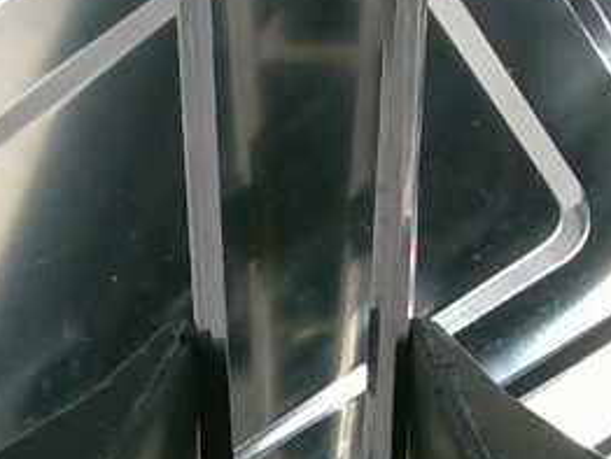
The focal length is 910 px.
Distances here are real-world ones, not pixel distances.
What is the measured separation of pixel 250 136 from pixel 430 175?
37mm

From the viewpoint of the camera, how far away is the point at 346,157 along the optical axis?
18.1 centimetres

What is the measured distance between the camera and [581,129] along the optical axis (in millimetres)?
181

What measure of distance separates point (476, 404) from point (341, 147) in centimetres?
8.4

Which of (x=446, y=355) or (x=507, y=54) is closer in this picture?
(x=446, y=355)

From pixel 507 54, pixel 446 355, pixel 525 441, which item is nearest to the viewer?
pixel 525 441

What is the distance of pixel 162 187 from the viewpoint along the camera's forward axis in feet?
0.604

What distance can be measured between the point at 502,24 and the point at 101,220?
8.9 centimetres

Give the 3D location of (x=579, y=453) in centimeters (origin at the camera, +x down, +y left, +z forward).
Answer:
(2.3, -2.8, 9.2)

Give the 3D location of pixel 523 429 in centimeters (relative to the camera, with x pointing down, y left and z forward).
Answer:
(2.1, -2.3, 9.8)

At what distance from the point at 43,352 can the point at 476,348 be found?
9.2 centimetres

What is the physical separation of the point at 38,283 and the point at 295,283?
0.176ft

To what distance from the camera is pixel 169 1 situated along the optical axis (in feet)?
0.572

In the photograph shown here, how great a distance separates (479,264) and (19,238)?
95mm

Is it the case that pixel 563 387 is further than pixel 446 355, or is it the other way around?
pixel 563 387

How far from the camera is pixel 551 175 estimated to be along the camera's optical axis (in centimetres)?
18.3

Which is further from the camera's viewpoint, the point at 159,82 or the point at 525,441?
the point at 159,82

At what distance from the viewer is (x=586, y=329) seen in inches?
7.54

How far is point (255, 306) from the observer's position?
0.622 ft

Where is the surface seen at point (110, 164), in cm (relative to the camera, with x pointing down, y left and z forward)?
(-1.3, 3.9, 18.3)

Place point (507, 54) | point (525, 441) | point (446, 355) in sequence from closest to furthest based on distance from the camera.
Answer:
point (525, 441), point (446, 355), point (507, 54)

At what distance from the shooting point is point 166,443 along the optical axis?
10.9 cm

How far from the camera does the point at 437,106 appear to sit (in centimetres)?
18.0
